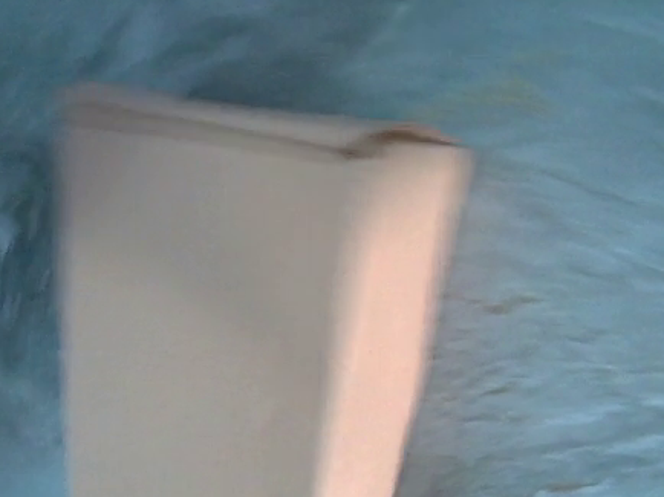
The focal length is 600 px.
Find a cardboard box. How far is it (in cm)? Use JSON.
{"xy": [254, 256], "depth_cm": 13.6}
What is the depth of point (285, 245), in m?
0.13
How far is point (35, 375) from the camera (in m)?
0.29
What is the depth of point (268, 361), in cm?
14.0
